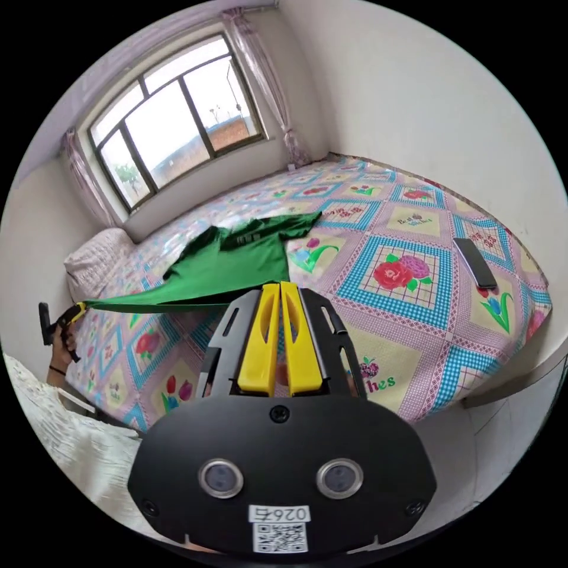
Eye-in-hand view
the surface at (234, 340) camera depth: 75 mm
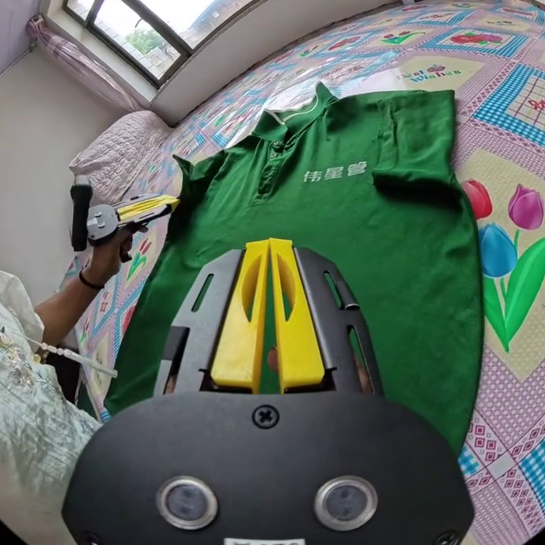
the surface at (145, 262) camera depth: 589 mm
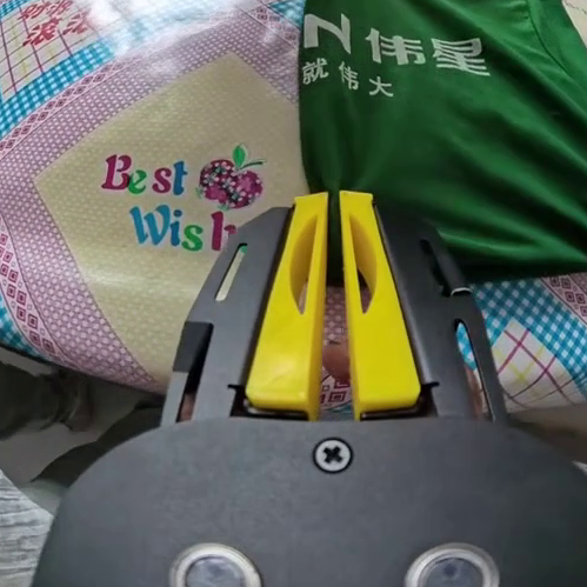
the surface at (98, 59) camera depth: 205 mm
